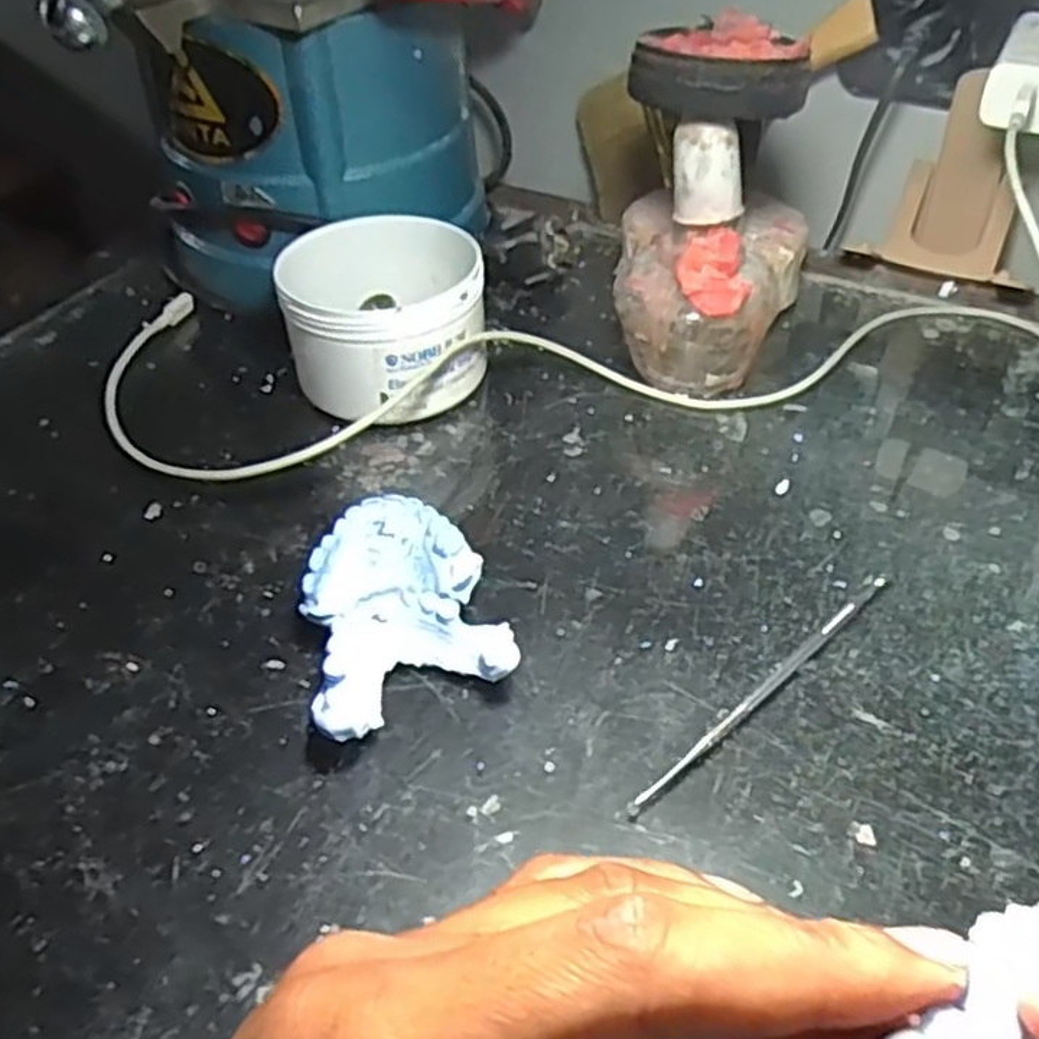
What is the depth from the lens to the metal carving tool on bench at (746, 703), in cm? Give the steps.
Edge pixels: (627, 819), (885, 577)
Actual size across the line of sight ≈ 12.1 cm
Size in the image = sqrt((885 - 627)^2 + (819 - 577)^2) = 354 px
Focal length ≈ 950 px
Depth = focal length * actual size / size in the image = 950 * 12.1 / 354 = 32.5 cm
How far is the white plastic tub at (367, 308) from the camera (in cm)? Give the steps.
Edge pixels: (281, 316), (485, 316)
Actual size across the line of sight ≈ 9.5 cm
Size in the image = 485 - 281 = 204 px
Depth = focal length * actual size / size in the image = 950 * 9.5 / 204 = 44.2 cm
